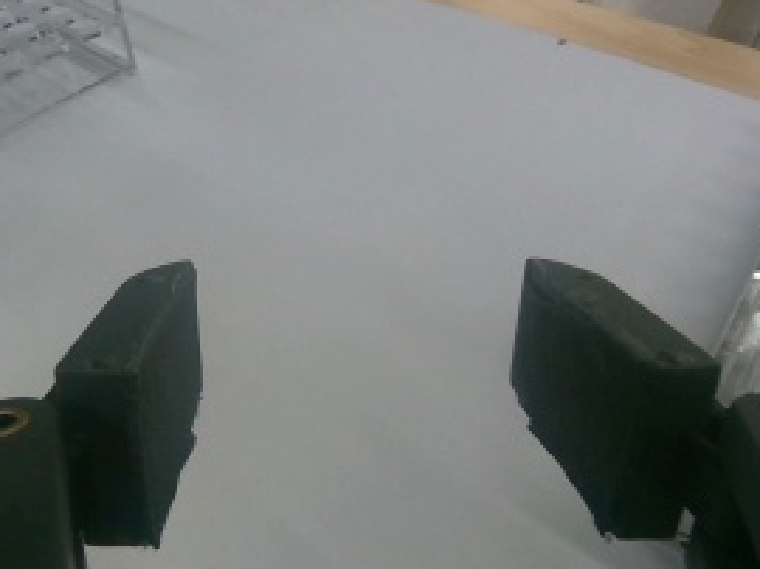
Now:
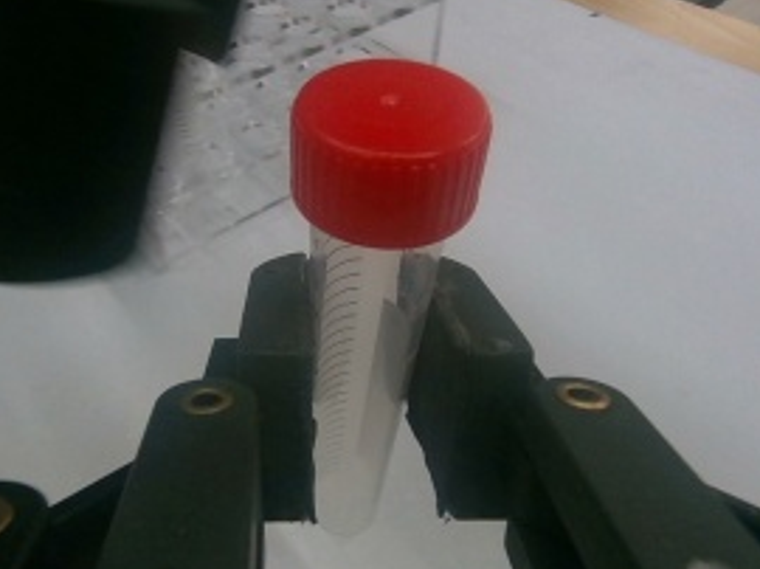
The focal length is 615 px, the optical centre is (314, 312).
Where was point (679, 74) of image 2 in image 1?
[359, 4]
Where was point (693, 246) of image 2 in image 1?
[339, 129]
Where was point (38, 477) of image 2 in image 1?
out of view
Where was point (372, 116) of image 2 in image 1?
moved
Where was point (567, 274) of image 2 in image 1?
[233, 162]
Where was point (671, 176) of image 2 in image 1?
[334, 80]
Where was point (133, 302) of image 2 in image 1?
out of view
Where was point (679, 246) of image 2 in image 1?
[328, 130]
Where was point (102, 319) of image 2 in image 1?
out of view
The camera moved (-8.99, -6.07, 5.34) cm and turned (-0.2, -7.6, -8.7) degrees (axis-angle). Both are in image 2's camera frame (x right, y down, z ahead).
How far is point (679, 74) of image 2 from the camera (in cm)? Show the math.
Match in image 1: (359, 4)
Lens distortion: small
Without the rotation = (359, 4) rotated by (0.2, 7.6, 8.7) degrees = (490, 11)
Shift in x = 490 - 679 = -189 px
Pixels from centre = 490 - 314 = 176 px
Depth = (focal length × move right - pixels from centre × move ahead) / shift = (615 × (-8.99) - 176 × 5.34) / (-189) = (-5528.85 - 939.84) / (-189) = -6468.69 / (-189) = 34.2 cm
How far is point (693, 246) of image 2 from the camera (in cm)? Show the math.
Match in image 1: (339, 129)
Lens distortion: small
Without the rotation = (339, 129) rotated by (0.2, 7.6, 8.7) degrees = (450, 136)
Shift in x = 450 - 693 = -243 px
Pixels from centre = 450 - 314 = 136 px
Depth = (focal length × move right - pixels from centre × move ahead) / shift = (615 × (-8.99) - 136 × 5.34) / (-243) = (-5528.85 - 726.24) / (-243) = -6255.09 / (-243) = 25.7 cm
